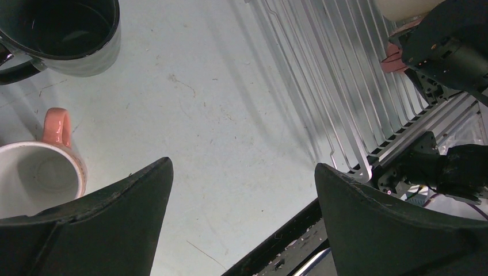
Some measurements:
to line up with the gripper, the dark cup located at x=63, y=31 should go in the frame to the right.
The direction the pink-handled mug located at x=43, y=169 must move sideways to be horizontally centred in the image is right.
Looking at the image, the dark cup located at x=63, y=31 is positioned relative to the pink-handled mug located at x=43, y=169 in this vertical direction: up.
